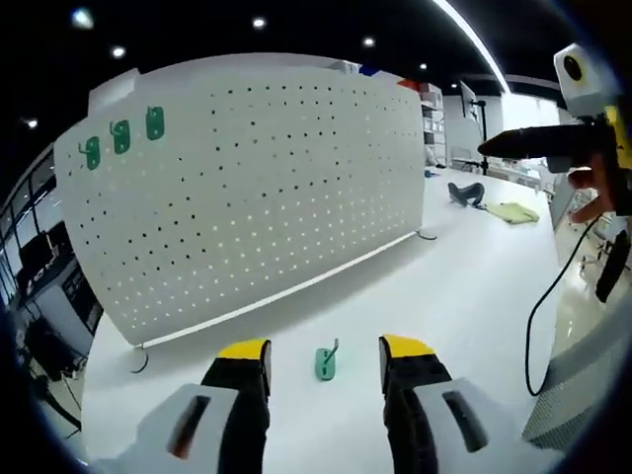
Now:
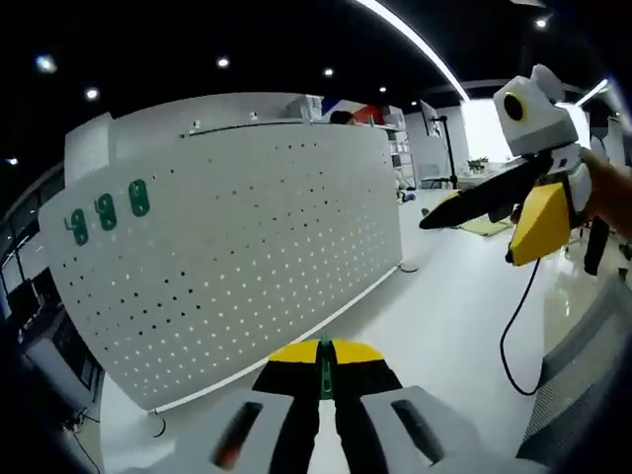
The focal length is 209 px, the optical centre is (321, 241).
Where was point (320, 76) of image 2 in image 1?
[360, 45]
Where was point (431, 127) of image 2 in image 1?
[468, 110]
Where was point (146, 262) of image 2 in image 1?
[153, 184]
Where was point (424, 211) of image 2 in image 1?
[450, 185]
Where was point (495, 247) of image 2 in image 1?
[518, 235]
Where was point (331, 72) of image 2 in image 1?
[371, 42]
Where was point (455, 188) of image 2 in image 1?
[485, 174]
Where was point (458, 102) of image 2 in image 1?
[499, 92]
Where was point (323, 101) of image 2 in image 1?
[361, 69]
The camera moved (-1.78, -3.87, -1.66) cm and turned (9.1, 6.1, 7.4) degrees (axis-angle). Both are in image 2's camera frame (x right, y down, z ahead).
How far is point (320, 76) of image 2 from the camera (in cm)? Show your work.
In image 1: (360, 45)
Lens distortion: too large to triangulate
Estimated depth ≈ 276.3 cm
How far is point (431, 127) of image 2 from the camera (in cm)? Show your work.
In image 1: (468, 110)
Lens distortion: too large to triangulate
Estimated depth ≈ 154.6 cm
